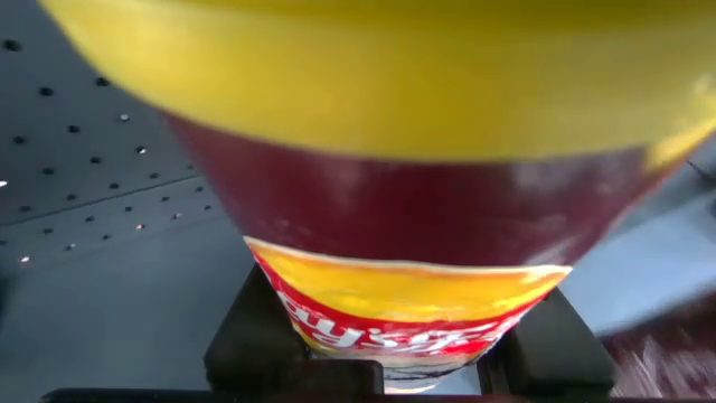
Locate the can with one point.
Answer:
(425,202)

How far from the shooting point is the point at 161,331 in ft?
0.816

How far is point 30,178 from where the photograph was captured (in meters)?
0.208

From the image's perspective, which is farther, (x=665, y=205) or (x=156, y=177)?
(x=665, y=205)

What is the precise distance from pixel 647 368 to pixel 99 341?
15.95 inches

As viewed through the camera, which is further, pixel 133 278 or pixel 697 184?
pixel 697 184

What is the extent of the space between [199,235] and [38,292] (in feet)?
0.362

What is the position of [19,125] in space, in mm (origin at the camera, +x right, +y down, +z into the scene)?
(-171, -40, 184)

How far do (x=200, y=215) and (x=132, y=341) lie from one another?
3.94 inches

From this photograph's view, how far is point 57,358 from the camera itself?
0.763 ft

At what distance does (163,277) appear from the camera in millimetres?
270

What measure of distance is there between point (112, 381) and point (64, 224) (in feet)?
0.352

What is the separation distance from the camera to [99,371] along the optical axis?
231 millimetres

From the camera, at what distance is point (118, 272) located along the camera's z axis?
26.8 cm

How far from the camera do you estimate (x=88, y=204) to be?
0.239 metres

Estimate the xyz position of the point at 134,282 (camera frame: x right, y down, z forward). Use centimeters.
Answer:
(-16.3, 5.7, 26.5)

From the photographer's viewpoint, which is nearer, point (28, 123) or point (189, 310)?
point (28, 123)

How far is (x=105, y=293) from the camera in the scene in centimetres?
25.9
